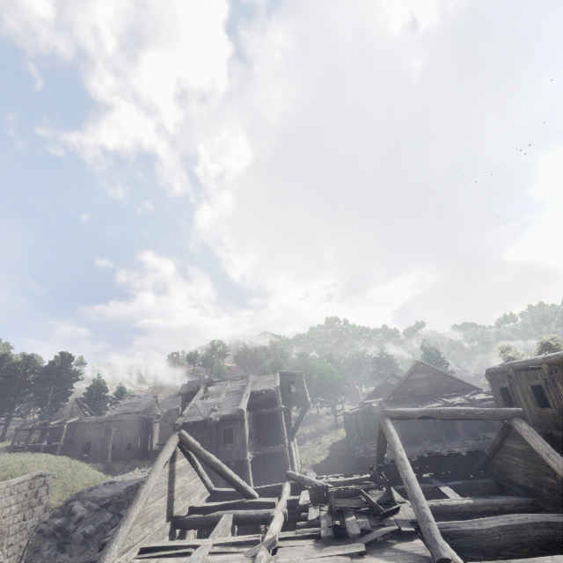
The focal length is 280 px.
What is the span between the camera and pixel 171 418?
1420 inches

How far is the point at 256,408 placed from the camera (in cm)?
2519

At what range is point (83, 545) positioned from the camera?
1755 cm

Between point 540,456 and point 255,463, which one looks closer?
point 540,456

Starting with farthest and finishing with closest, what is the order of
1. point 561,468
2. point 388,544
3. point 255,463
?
point 255,463
point 561,468
point 388,544

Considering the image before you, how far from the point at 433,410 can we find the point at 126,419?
149ft

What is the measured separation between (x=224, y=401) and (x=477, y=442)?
19.0 metres

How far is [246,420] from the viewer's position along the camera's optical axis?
2109 centimetres

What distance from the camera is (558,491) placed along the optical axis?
8.91 metres

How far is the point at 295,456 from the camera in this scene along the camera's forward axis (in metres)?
25.0

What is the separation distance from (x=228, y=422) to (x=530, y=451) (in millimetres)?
17331

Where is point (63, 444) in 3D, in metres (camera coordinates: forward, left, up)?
(41.09, 31.78, -23.82)

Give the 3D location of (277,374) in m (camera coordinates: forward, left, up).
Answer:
(25.70, 0.36, -8.47)

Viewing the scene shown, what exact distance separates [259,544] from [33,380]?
6648 centimetres

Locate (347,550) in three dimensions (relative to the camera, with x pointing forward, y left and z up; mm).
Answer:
(7754, -1829, -7403)

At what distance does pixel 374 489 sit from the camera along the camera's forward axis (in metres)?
12.1

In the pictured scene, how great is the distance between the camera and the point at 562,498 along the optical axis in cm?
876

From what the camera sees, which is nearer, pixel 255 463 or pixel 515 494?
pixel 515 494

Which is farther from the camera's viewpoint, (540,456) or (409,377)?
(409,377)

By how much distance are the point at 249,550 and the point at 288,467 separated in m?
14.0

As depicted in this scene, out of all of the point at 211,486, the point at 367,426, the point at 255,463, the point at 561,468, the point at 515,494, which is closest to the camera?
the point at 561,468

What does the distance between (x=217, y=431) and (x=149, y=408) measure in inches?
1251

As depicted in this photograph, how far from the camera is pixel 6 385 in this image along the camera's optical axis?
52.5m
